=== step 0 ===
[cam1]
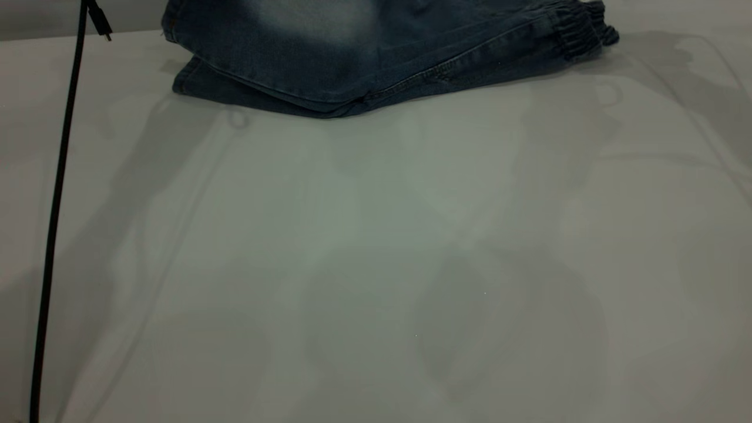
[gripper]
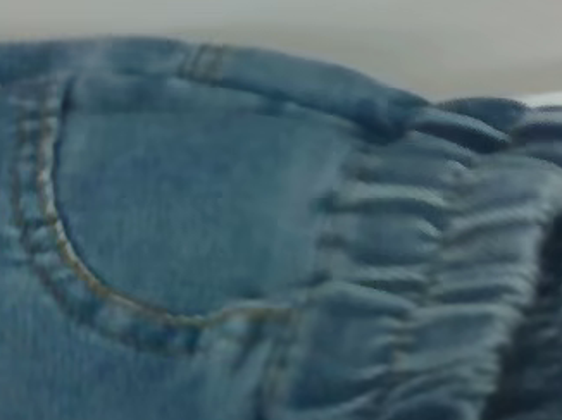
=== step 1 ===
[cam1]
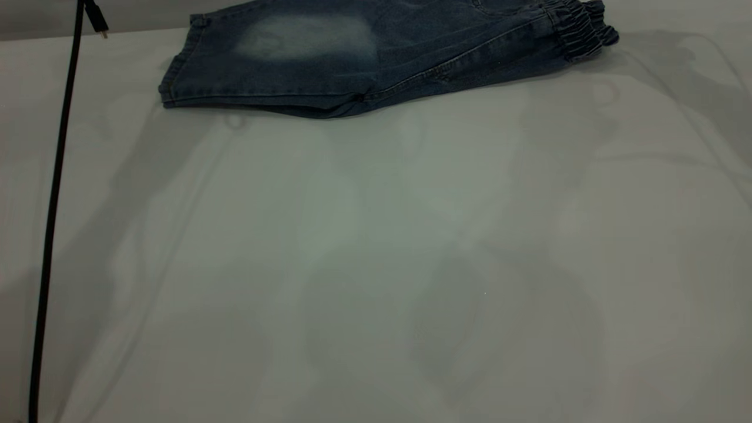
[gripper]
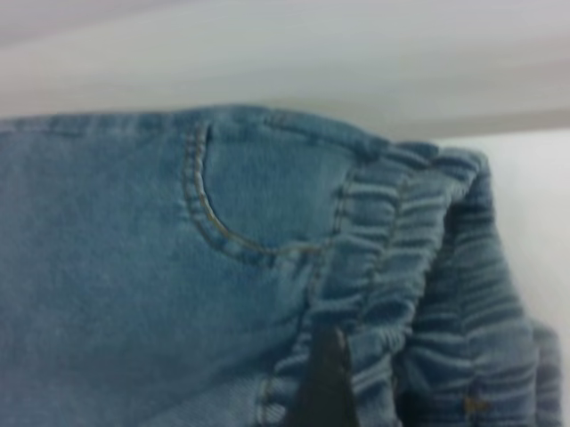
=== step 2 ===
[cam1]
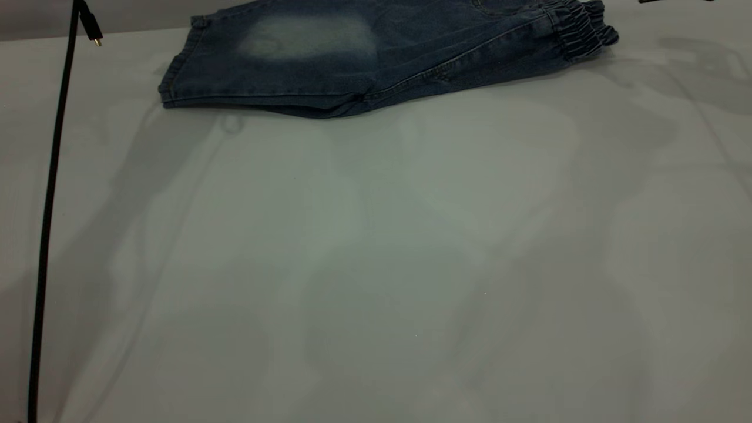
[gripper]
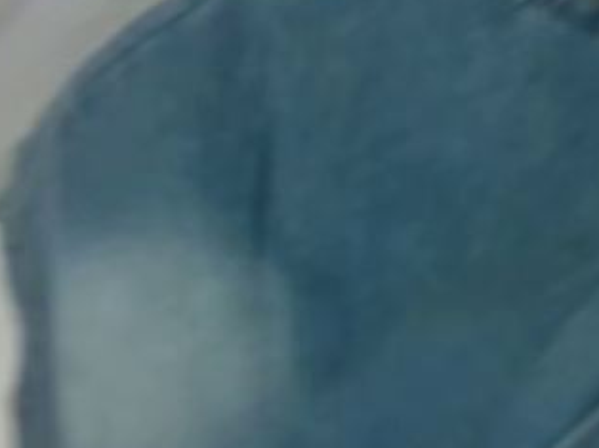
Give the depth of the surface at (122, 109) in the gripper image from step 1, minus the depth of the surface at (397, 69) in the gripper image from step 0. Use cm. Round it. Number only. 5
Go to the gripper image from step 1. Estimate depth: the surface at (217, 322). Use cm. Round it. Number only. 24
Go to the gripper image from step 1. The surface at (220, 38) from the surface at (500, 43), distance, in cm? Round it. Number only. 16
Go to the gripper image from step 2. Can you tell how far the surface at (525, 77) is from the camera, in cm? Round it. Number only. 32
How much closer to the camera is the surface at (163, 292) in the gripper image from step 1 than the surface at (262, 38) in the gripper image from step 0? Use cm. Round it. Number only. 5
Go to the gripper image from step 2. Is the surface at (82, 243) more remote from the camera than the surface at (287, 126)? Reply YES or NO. YES
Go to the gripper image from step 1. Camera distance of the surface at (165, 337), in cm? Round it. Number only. 25
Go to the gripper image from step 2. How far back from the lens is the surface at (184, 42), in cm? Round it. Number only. 45
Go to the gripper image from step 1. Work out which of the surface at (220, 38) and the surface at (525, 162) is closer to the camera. surface at (525, 162)
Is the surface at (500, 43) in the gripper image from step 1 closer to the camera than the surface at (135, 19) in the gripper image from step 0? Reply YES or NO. YES
